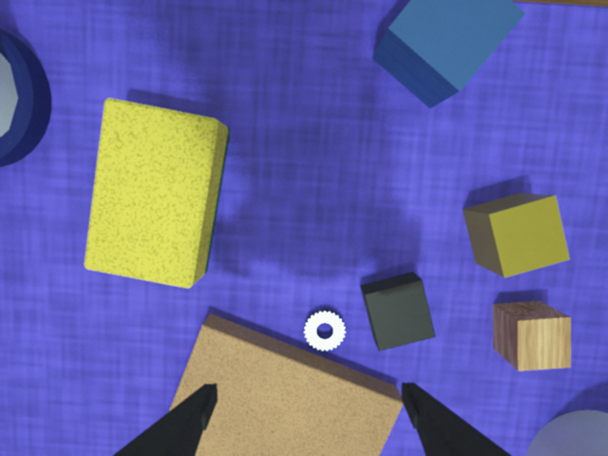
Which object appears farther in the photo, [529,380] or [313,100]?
[529,380]

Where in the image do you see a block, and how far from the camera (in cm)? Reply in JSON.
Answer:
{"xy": [397, 311], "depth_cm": 24.2}

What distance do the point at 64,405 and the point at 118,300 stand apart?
0.289ft

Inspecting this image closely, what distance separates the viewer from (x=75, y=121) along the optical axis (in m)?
0.25

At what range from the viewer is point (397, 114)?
248 mm

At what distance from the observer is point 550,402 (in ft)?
0.89

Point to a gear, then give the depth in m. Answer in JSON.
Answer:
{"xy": [324, 338], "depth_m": 0.260}

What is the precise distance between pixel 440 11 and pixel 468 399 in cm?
24.6

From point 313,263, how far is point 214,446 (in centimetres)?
13.6

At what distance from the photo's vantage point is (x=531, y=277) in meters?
0.26

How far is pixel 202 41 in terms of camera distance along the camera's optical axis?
0.24 m

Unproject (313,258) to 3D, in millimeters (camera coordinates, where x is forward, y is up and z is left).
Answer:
(260, -21, -7)

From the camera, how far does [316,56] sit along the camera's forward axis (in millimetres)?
245

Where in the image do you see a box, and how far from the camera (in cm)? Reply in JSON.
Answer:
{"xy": [284, 398], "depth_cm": 24.9}

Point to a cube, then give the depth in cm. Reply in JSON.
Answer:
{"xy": [532, 335], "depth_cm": 23.3}

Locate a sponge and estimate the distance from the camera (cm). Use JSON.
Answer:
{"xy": [155, 193], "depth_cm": 22.0}

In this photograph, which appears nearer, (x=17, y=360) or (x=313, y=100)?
(x=313, y=100)

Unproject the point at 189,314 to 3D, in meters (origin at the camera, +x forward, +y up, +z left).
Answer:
(0.266, -0.060, 0.079)

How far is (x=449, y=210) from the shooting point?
0.26 meters

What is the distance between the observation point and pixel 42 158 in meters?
0.25

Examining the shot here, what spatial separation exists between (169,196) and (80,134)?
0.09 metres
